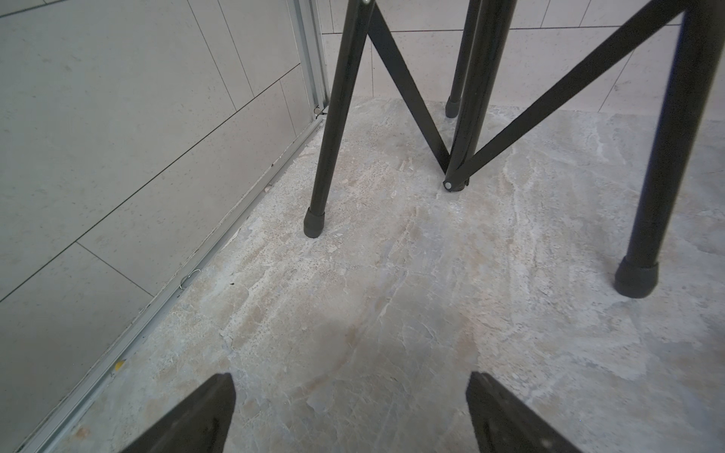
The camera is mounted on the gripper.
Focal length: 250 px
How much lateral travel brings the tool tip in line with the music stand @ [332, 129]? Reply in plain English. Maybe 13 millimeters to the left.
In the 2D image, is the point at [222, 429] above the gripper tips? No.
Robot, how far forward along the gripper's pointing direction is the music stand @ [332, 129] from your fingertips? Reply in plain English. 120 millimeters ahead.
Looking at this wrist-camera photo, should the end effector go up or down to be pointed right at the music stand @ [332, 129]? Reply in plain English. The gripper should go up.
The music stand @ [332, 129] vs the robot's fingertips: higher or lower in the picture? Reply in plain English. The music stand @ [332, 129] is higher in the picture.
